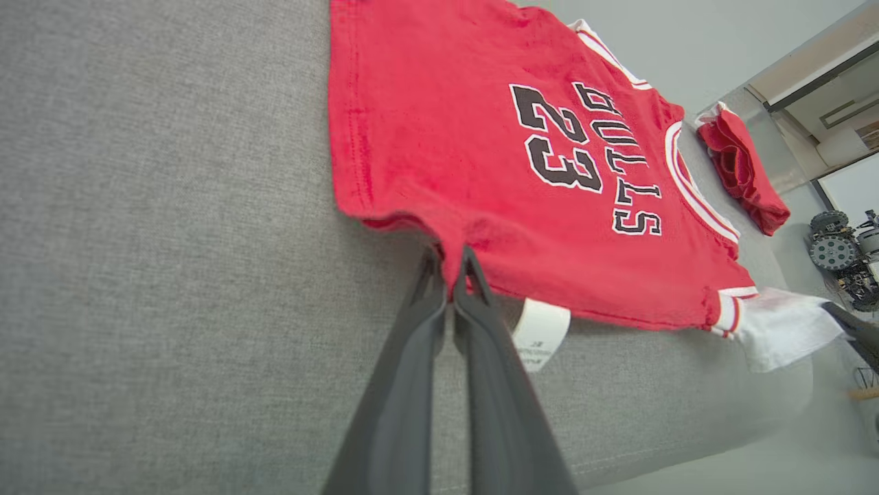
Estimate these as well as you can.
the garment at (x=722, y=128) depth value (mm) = 457
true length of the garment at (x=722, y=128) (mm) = 201
